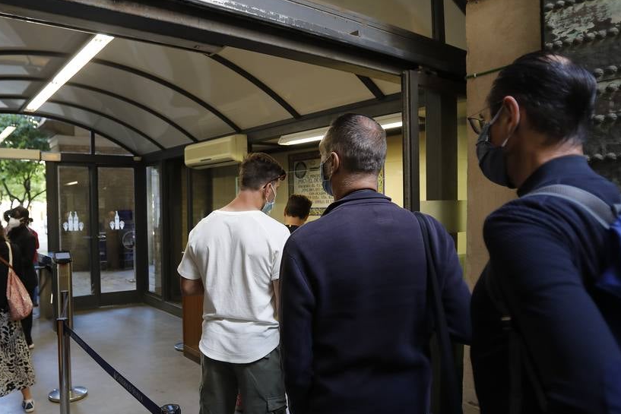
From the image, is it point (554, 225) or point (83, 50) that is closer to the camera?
point (554, 225)

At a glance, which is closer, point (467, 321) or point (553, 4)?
point (467, 321)

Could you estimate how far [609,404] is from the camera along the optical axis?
82cm

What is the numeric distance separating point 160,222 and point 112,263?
1458 mm

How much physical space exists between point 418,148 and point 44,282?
7.17 metres

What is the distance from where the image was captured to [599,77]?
261cm

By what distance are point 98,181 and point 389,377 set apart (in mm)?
8310

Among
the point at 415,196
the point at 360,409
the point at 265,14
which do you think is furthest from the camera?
the point at 415,196

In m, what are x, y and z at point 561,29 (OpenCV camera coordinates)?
(1.23, -0.89, 2.74)

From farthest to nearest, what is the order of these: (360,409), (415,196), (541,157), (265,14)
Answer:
(415,196) > (265,14) > (360,409) > (541,157)

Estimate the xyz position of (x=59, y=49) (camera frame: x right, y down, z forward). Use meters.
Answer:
(-2.64, -1.66, 4.93)

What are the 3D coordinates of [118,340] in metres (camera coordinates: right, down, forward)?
(-2.64, 1.85, 6.45)

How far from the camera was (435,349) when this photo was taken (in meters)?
2.98

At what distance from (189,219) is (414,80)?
5547mm

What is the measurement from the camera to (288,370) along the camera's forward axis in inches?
66.1

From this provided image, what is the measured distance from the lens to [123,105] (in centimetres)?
730

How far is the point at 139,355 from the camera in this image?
19.0ft

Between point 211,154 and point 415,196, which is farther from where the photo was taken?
point 211,154

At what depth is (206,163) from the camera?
7.07 m

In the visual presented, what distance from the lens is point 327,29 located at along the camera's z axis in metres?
2.60

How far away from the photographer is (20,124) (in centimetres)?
928

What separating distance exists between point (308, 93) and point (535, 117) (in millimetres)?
4310

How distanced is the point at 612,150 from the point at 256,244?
175cm
